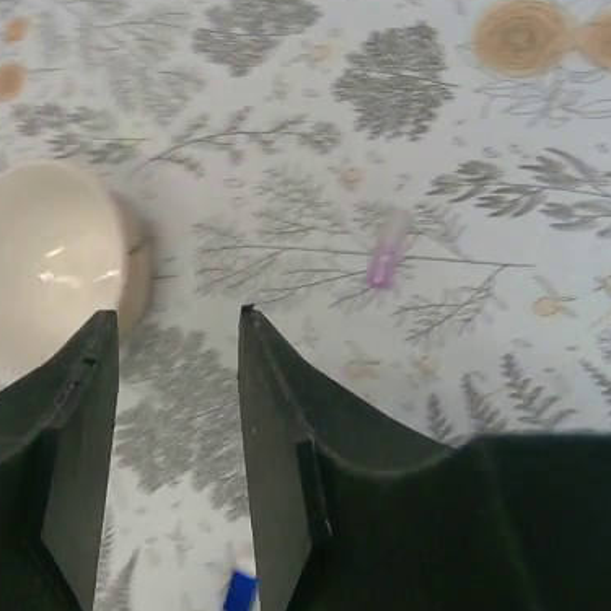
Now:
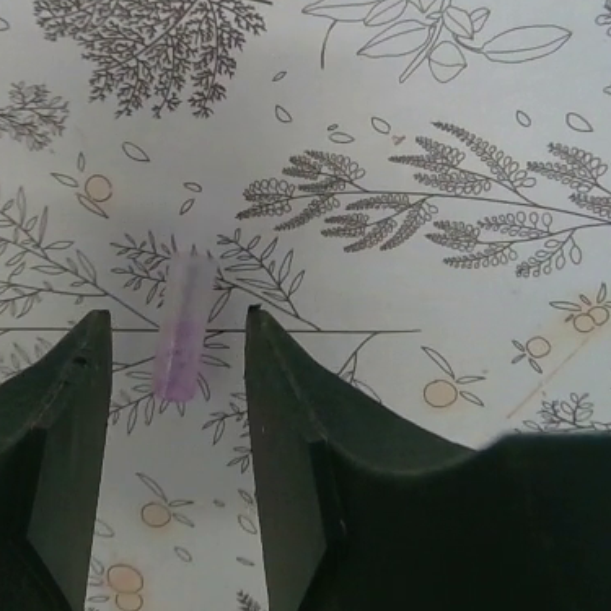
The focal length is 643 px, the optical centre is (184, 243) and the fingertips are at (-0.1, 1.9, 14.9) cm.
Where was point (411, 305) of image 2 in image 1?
[529, 250]
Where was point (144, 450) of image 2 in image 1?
[353, 326]
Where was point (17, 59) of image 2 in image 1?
[319, 110]
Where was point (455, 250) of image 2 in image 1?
[558, 219]
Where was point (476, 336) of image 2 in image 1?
[570, 272]
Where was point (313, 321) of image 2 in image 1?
[466, 255]
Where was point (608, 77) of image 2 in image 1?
out of view
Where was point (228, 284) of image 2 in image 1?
[417, 231]
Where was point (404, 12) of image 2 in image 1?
[533, 92]
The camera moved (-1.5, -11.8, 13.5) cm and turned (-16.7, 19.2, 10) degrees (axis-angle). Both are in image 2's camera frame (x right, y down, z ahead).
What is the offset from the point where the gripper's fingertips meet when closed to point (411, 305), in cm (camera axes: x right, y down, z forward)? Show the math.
Match in image 1: (529, 250)
Lens distortion: small
Without the rotation = (529, 250) rotated by (16.7, -19.2, -10) degrees = (276, 27)
Shift in y = 27 − 305 = -278 px
Pixels from centre = 27 − 243 = -216 px
Depth = (focal length × move down − pixels from centre × move ahead) / shift = (643 × (-11.8) − (-216) × 13.5) / (-278) = (-7587.4 − (-2916)) / (-278) = -4671.4 / (-278) = 16.8 cm
Right of the camera = (x − centre x) × depth / focal length = (411 − 184) × 16.8 / 643 = 5.9 cm
Down from the camera = (y − centre y) × depth / focal length = (305 − 243) × 16.8 / 643 = 1.6 cm
Offset = (right, down, depth) − fingertips = (5.9, 1.6, 16.8) − (-0.1, 1.9, 14.9) = (6.0, -0.3, 1.9) cm
Between the fingers? no
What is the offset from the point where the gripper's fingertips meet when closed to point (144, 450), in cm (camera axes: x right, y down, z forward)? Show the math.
Match in image 1: (353, 326)
Lens distortion: small
Without the rotation = (353, 326) rotated by (16.7, -19.2, -10) degrees = (129, 125)
Shift in y = 125 − 450 = -325 px
Pixels from centre = 125 − 243 = -118 px
Depth = (focal length × move down − pixels from centre × move ahead) / shift = (643 × (-11.8) − (-118) × 13.5) / (-325) = (-7587.4 − (-1593)) / (-325) = -5994.4 / (-325) = 18.4 cm
Right of the camera = (x − centre x) × depth / focal length = (144 − 184) × 18.4 / 643 = -1.1 cm
Down from the camera = (y − centre y) × depth / focal length = (450 − 243) × 18.4 / 643 = 5.9 cm
Offset = (right, down, depth) − fingertips = (-1.1, 5.9, 18.4) − (-0.1, 1.9, 14.9) = (-1.0, 4.0, 3.5) cm
Between the fingers? no
